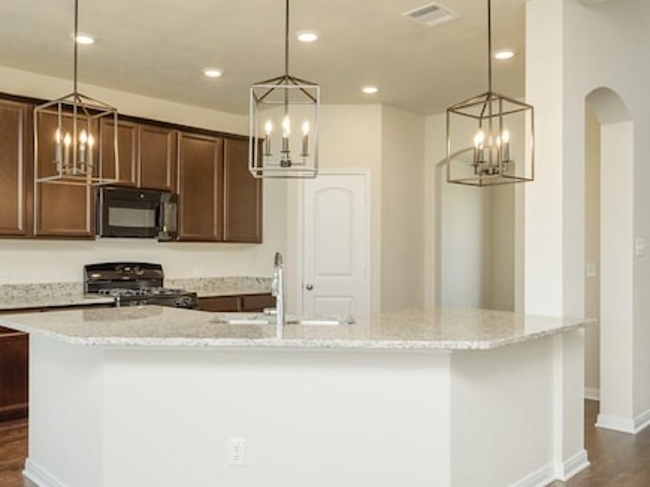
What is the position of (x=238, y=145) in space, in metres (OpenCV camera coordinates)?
(-0.87, -0.98, 6.13)

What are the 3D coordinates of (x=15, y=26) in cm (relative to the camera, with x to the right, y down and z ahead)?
(-200, -140, 393)

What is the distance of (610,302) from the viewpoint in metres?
4.34

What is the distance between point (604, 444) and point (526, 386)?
124 centimetres

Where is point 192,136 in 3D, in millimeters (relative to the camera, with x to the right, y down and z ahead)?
(-1249, -1001, 5722)

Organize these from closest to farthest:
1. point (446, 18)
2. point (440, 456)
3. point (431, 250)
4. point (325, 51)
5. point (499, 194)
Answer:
point (440, 456) → point (446, 18) → point (325, 51) → point (431, 250) → point (499, 194)

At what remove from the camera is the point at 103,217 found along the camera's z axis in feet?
16.8

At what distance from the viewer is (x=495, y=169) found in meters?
3.05

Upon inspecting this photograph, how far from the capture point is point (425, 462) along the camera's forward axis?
261cm

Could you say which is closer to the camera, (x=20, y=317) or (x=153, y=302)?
(x=20, y=317)

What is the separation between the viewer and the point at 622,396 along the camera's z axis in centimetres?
423

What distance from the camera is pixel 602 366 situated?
432cm

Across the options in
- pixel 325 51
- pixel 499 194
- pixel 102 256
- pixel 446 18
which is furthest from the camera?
pixel 499 194

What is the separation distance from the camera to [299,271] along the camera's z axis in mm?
6234

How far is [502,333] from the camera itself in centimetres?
263

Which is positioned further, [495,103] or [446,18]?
[495,103]

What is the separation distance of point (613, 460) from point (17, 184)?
4.45m

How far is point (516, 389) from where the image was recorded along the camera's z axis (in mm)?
3022

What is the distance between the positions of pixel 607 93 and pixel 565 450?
89.1 inches

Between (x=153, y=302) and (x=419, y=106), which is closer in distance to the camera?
(x=153, y=302)

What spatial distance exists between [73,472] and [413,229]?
4.48m

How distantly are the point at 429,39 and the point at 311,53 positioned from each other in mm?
877

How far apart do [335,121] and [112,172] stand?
230cm
